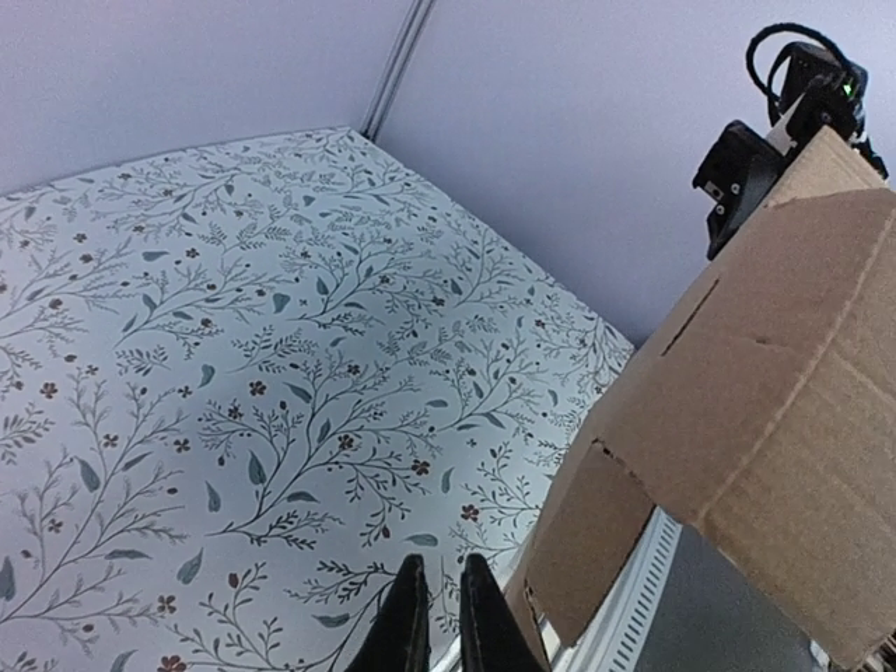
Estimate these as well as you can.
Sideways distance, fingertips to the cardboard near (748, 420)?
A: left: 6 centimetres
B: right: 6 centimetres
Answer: B
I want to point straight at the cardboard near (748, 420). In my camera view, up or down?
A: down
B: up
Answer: B
